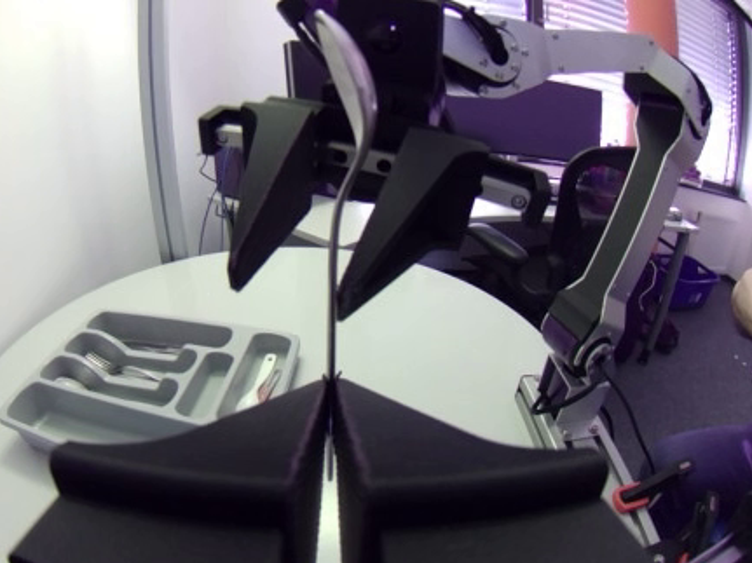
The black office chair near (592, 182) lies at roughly 168.1 centimeters from the camera.
